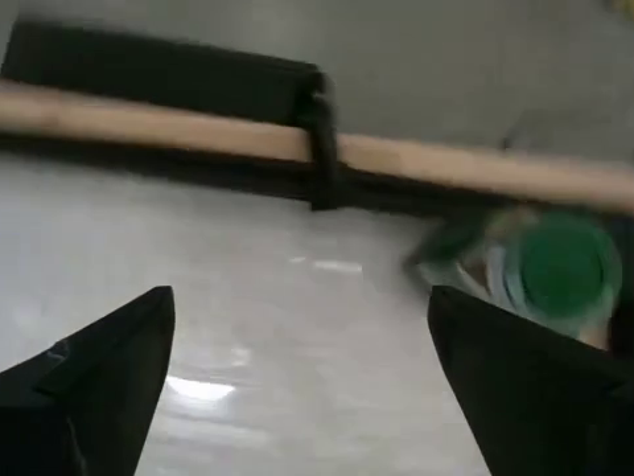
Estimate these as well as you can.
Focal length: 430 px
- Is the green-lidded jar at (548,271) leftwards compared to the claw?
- no
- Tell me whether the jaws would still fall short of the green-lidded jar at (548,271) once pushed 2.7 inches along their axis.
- no
